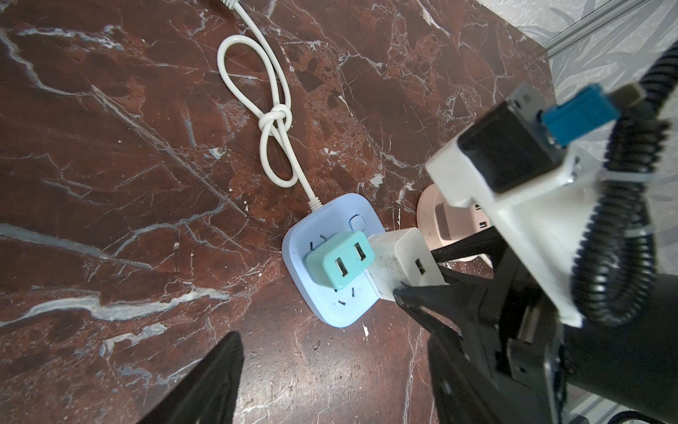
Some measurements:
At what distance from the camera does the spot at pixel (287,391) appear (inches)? 8.2 inches.
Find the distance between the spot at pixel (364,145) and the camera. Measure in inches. 11.4 inches.
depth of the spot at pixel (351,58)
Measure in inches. 11.8 inches.
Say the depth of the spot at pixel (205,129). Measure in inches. 8.3 inches.
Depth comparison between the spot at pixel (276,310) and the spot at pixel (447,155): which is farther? The spot at pixel (276,310).
